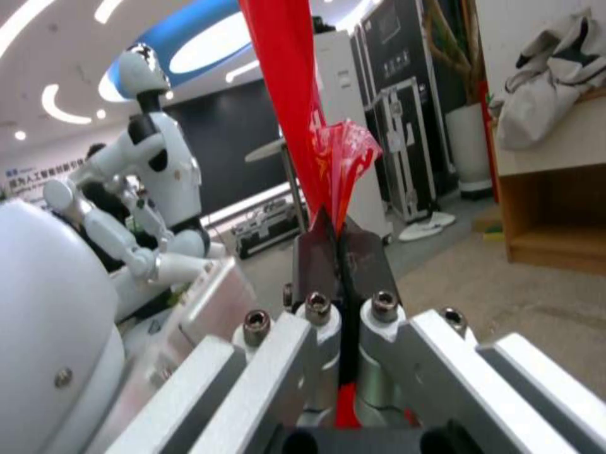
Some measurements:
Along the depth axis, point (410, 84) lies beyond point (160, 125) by 73 cm.
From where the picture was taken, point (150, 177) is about 135 cm away.
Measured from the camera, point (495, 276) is 117 cm away.
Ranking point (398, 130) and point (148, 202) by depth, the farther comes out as point (398, 130).
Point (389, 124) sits 208 cm from the camera.
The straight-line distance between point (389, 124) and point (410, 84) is 24 cm.
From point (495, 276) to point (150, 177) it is 145 cm.
